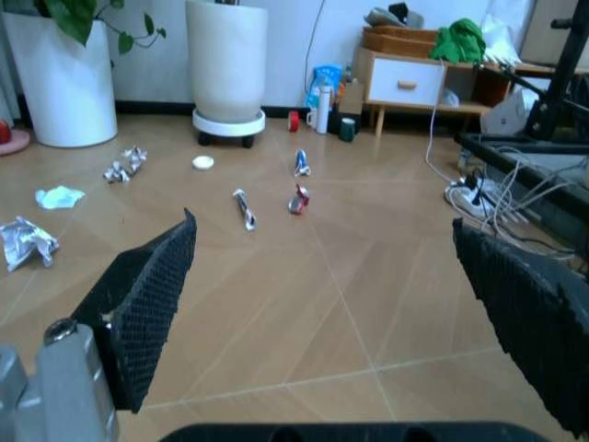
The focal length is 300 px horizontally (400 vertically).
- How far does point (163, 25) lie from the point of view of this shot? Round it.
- 1.73 metres
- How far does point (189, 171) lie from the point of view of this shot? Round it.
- 1.31 metres
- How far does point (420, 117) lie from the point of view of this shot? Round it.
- 2.31 metres
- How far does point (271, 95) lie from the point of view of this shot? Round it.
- 2.00 metres
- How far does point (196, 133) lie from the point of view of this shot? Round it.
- 1.70 metres
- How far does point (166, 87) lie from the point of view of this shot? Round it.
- 1.85 metres
